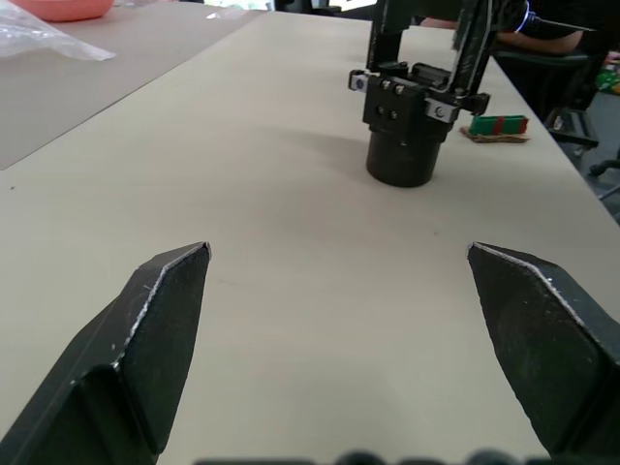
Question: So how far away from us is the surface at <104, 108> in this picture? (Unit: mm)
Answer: Depth: 334 mm.

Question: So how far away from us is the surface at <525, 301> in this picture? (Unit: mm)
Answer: Depth: 76 mm.

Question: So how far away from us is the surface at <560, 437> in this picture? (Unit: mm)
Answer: Depth: 66 mm.

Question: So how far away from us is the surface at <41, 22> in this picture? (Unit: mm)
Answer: Depth: 439 mm.

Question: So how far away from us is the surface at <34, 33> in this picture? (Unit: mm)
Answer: Depth: 414 mm.

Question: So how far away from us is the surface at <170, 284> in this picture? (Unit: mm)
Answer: Depth: 75 mm.

